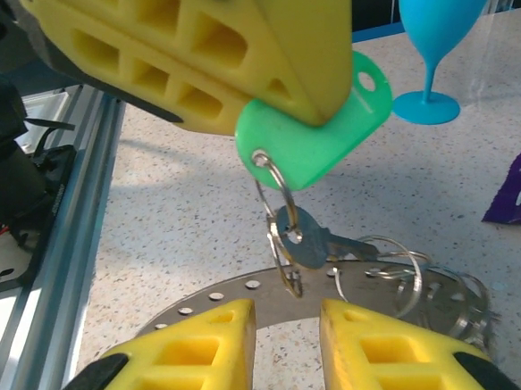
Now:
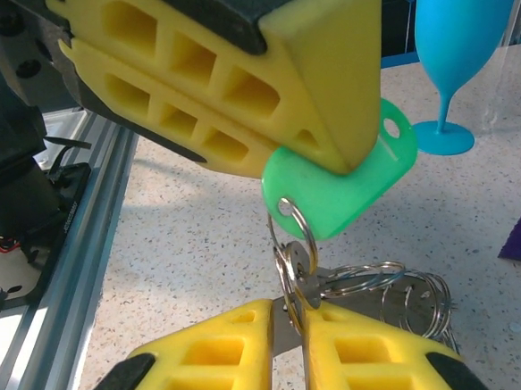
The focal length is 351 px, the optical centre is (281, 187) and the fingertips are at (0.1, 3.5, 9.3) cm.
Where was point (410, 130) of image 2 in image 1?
[386, 87]
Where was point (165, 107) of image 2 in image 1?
[136, 63]
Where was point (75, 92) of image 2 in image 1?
[43, 52]
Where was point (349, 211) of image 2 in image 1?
[324, 162]
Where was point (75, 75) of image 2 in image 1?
[40, 32]
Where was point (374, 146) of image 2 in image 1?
[348, 98]
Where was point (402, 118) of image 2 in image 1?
[377, 71]
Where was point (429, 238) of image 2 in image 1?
[415, 206]
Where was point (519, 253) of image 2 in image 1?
[502, 217]
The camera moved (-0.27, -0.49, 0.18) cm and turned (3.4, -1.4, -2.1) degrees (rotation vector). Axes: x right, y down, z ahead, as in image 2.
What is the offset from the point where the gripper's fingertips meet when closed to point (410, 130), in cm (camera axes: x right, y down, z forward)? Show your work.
Same point in image 1: (386, 87)
Lens distortion: small, but the point shifts too little to triangulate reliably
Depth ≈ 9.2 cm
Right of the camera = (x - centre x) · depth / focal length = (410 - 281) · 9.2 / 351 = 3.4 cm
Down from the camera = (y - centre y) · depth / focal length = (130 - 187) · 9.2 / 351 = -1.5 cm
From the fingertips = (right, down, depth) - fingertips = (3.4, -1.5, 9.2) - (0.1, 3.5, 9.3) = (3.3, -5.0, -0.1) cm
Between the fingers? no
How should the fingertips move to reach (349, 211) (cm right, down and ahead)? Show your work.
Same point in image 1: (324, 162)
Lens distortion: small
Without the rotation = (324, 162) rotated by (-3.4, 1.4, 2.1) degrees = (333, 185)
Shift in y = 185 - 211 = -26 px
Pixels from centre = 185 - 187 = -2 px
Depth = (focal length · move down - pixels from centre · move ahead) / shift = (351 · (-0.49) - (-2) · 0.18) / (-26) = (-171.99 - (-0.36)) / (-26) = -171.63 / (-26) = 6.6 cm
Right of the camera = (x - centre x) · depth / focal length = (349 - 281) · 6.6 / 351 = 1.3 cm
Down from the camera = (y - centre y) · depth / focal length = (211 - 187) · 6.6 / 351 = 0.5 cm
From the fingertips = (right, down, depth) - fingertips = (1.3, 0.5, 6.6) - (0.1, 3.5, 9.3) = (1.2, -3.0, -2.7) cm
Between the fingers? no
